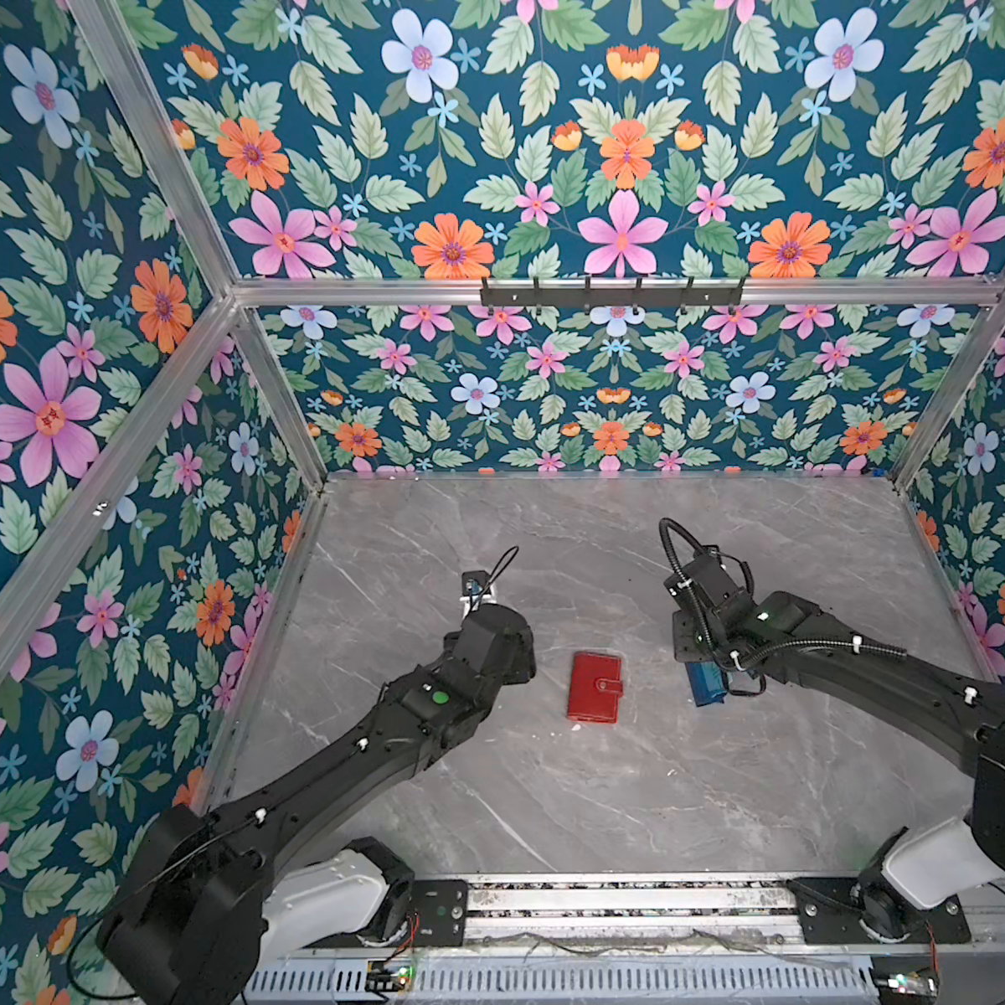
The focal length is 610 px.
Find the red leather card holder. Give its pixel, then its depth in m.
(595, 681), 0.932 m
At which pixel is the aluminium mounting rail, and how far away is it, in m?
(528, 915), 0.770 m
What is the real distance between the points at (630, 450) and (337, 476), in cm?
60.2
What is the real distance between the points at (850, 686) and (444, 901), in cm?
56.6
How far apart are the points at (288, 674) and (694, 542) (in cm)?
67.0
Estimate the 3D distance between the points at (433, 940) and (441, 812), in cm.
15.0
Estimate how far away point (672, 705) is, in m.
0.93
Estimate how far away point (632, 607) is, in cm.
104.1
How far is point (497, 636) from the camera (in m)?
0.64
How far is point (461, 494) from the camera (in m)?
1.20
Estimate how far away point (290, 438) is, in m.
1.17
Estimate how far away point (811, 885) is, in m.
0.77
